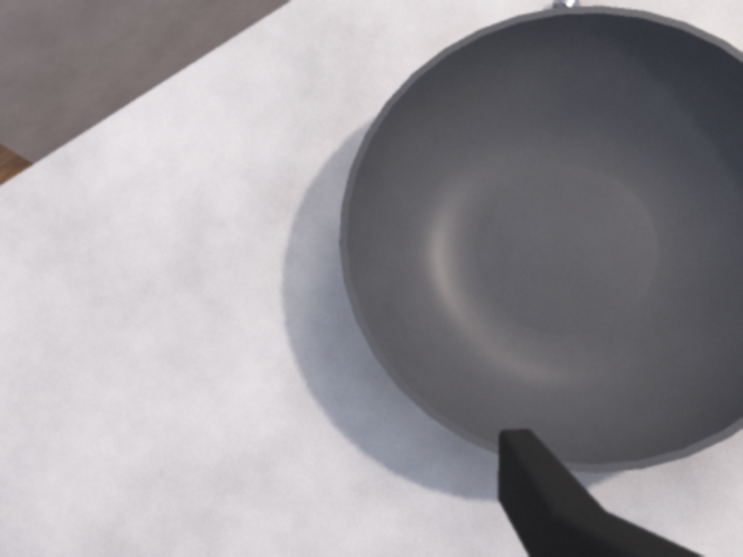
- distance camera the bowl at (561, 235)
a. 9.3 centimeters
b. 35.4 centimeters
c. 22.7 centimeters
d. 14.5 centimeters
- b
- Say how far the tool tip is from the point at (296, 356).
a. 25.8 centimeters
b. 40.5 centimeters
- a
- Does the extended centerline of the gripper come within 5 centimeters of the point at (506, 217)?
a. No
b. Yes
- a
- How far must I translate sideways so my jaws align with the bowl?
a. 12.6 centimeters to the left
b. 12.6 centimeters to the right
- b
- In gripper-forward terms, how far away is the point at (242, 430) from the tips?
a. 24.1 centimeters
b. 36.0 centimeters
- a
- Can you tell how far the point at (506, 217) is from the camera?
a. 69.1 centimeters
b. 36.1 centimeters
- b
